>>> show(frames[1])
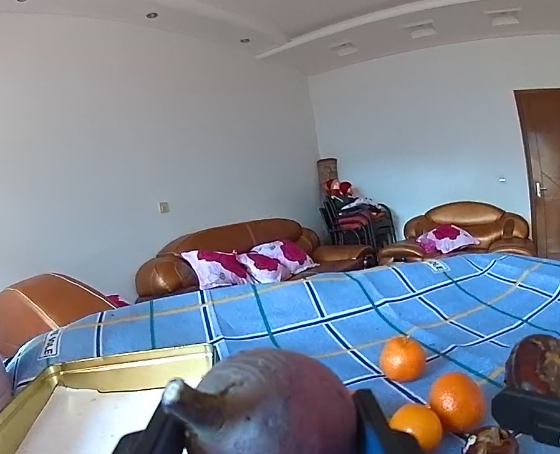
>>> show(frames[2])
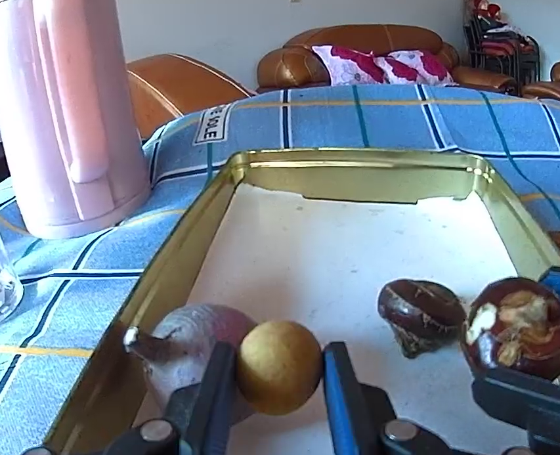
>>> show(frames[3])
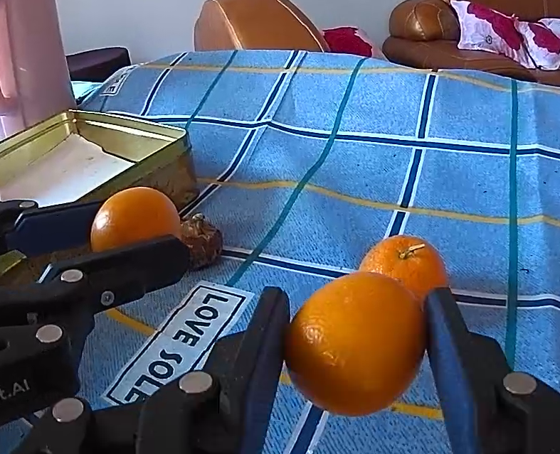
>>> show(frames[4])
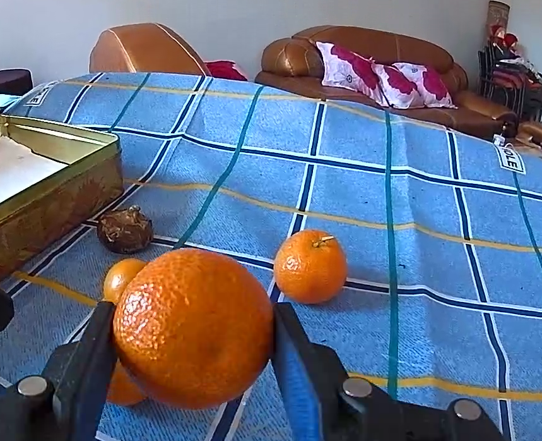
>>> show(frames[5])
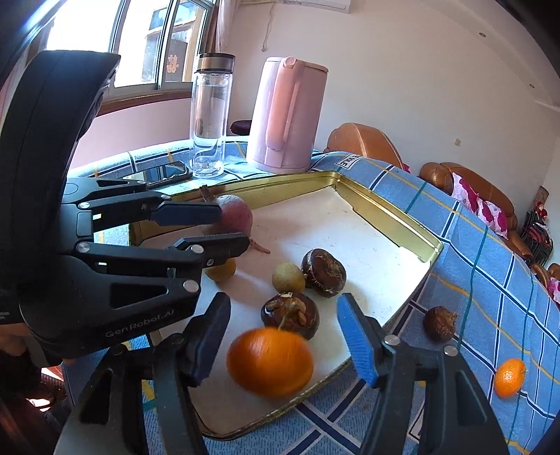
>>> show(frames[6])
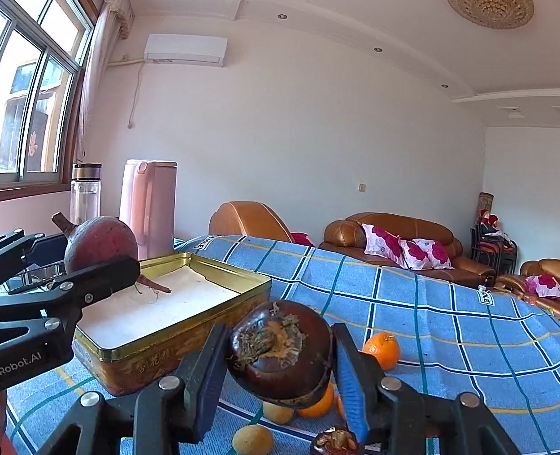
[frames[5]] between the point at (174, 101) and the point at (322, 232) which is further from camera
point at (174, 101)
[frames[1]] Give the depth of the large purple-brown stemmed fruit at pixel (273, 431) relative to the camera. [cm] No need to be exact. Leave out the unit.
8
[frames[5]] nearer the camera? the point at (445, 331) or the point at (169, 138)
point at (445, 331)
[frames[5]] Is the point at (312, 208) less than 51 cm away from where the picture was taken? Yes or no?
Yes.
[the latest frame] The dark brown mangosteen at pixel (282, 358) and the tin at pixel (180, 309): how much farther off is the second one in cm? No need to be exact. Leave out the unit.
27
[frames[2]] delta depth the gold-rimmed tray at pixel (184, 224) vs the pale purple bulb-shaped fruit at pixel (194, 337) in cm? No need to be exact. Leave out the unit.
8
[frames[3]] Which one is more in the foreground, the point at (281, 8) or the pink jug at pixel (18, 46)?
pink jug at pixel (18, 46)
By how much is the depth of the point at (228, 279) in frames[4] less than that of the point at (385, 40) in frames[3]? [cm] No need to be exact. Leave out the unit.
246
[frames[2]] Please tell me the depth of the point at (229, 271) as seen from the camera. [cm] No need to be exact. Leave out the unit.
24
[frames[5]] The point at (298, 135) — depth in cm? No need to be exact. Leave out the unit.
36
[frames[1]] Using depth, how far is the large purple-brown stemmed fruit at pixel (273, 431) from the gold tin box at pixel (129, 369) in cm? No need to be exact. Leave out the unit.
34
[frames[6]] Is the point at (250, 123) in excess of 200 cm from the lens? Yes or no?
Yes.
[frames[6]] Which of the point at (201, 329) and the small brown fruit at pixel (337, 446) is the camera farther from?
point at (201, 329)
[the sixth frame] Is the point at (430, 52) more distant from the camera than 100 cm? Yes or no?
Yes.
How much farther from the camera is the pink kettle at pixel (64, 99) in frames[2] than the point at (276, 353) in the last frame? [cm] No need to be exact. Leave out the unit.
14
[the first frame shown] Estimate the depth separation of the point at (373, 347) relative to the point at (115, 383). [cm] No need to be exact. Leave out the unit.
7
